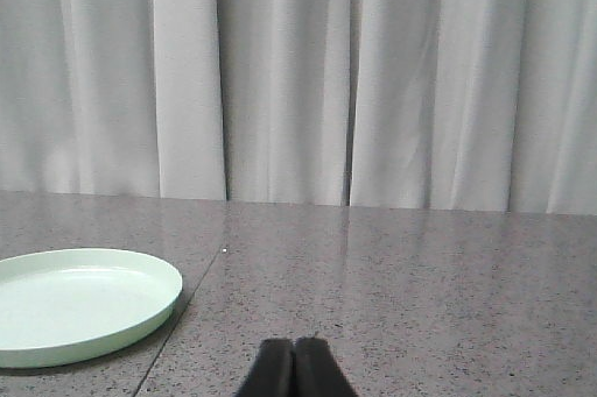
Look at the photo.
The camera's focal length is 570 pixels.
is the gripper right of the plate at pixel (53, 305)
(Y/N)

Y

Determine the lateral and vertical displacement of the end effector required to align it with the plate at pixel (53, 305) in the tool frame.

left 18.7cm / down 14.6cm

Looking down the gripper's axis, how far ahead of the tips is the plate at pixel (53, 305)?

30.8cm

